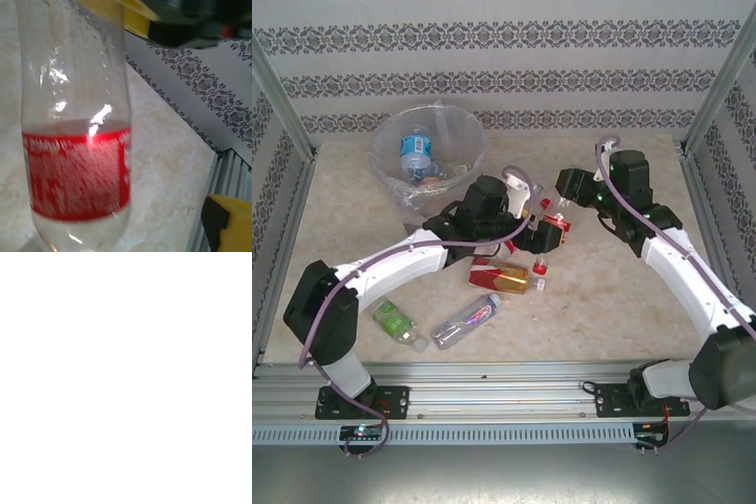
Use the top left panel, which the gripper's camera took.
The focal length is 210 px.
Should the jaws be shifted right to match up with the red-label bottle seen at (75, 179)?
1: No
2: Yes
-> 1
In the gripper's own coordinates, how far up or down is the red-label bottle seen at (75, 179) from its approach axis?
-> 0.8 centimeters up.
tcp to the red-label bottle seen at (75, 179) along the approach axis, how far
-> 0.7 centimeters.
